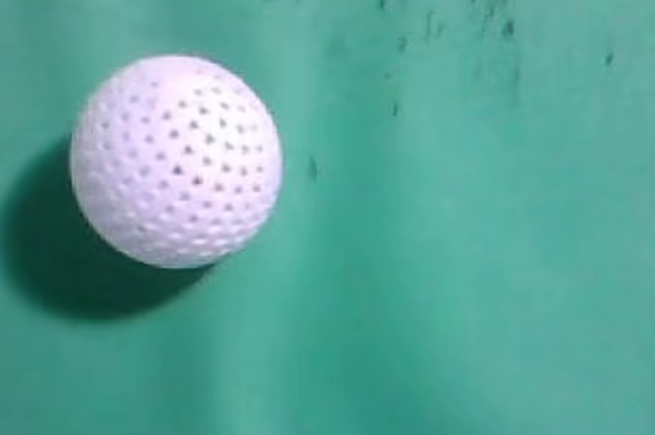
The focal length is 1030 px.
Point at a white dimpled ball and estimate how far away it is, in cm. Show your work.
Position in the image: (174, 161)
Endpoints: (70, 161), (282, 161)
Size in the image = 282 − 70 = 212 px
Real size ≈ 3.8 cm
Distance from the camera = focal length × real size / size in the image = 1030 × 3.8 / 212 = 18.5 cm
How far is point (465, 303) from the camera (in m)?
0.223
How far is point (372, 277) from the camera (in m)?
0.222
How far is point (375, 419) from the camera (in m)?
0.221
